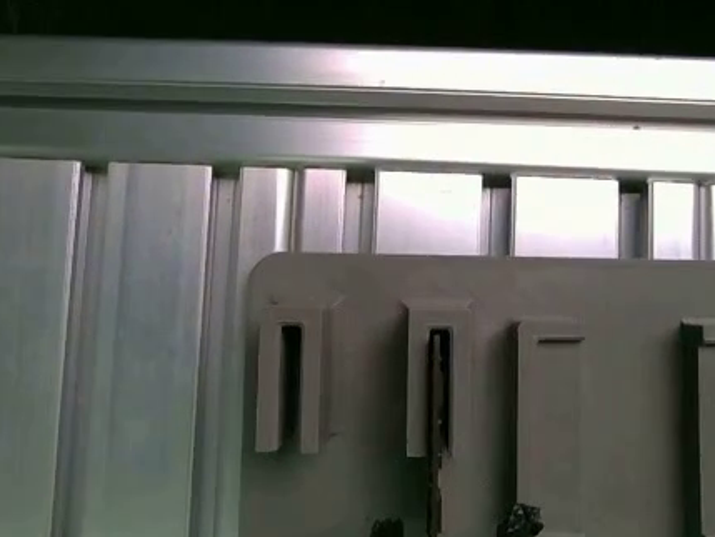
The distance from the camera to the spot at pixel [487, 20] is 93.5 centimeters.
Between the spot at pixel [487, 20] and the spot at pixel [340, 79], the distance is 83.1 centimeters.
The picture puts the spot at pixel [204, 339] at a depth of 18.7 centimeters.
